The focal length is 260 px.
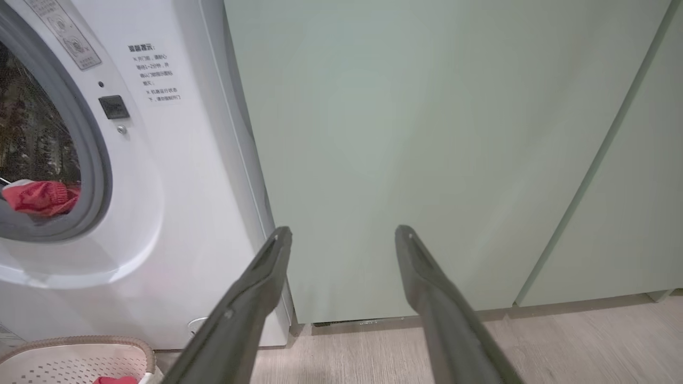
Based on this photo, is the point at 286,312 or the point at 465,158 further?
the point at 286,312

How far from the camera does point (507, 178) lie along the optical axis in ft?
1.084

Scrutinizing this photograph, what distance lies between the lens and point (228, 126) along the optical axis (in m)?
0.272

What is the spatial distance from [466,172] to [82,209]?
494 millimetres

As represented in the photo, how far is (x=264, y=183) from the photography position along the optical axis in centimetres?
31.2

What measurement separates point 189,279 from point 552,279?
2.017 ft

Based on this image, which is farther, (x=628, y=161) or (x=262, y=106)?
(x=628, y=161)

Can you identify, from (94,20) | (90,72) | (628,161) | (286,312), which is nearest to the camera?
(94,20)

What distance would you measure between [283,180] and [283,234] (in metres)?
0.222

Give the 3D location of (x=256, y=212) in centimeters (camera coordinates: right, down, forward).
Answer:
(-11.2, -0.3, 34.0)

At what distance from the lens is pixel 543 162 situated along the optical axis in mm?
320

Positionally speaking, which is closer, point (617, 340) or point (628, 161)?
point (628, 161)

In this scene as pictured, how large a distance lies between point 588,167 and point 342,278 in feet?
1.225

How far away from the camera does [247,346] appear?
65mm

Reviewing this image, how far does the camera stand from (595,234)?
0.402 metres

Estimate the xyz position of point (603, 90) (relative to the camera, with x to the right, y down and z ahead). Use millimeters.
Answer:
(285, -135, 269)

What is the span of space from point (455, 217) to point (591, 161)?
0.182 metres

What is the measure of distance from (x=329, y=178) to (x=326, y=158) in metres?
0.026

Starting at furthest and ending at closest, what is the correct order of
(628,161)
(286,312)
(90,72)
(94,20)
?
(286,312)
(628,161)
(90,72)
(94,20)

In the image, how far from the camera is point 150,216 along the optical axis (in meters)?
0.334

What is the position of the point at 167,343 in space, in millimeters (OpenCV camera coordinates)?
(-341, 253, 498)

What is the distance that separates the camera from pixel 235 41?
22.7 cm

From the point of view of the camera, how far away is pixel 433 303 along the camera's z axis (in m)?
0.073
